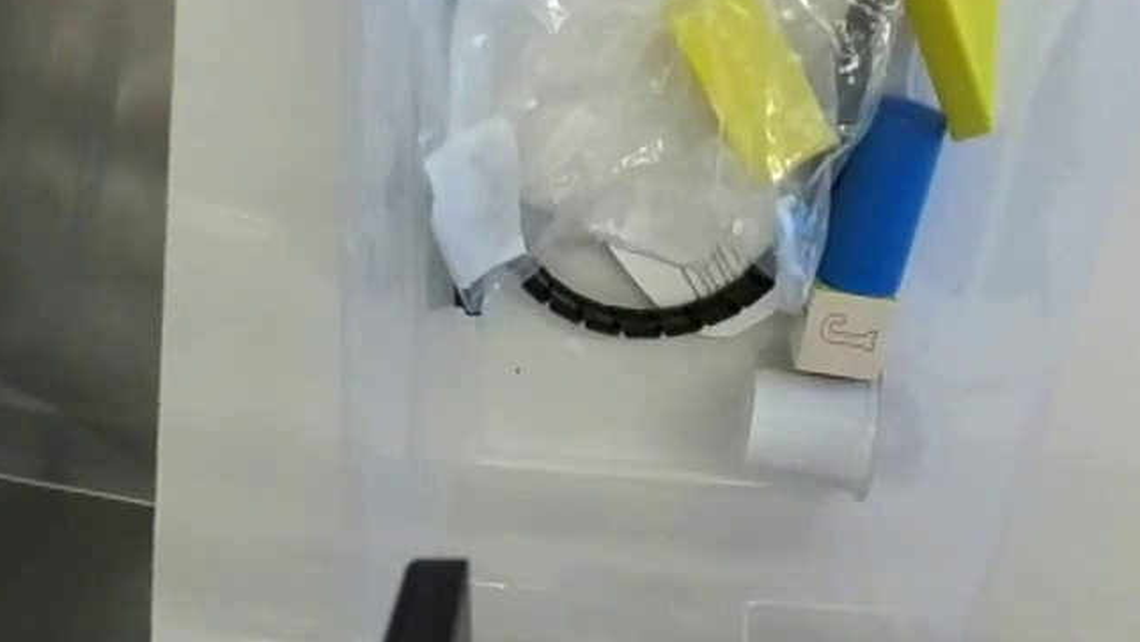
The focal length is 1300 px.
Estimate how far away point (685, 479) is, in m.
0.518
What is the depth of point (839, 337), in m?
0.446
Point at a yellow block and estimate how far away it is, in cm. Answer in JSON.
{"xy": [752, 80], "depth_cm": 40.1}
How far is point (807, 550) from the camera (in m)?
0.533
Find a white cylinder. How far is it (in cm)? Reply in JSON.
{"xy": [816, 414], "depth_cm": 45.5}
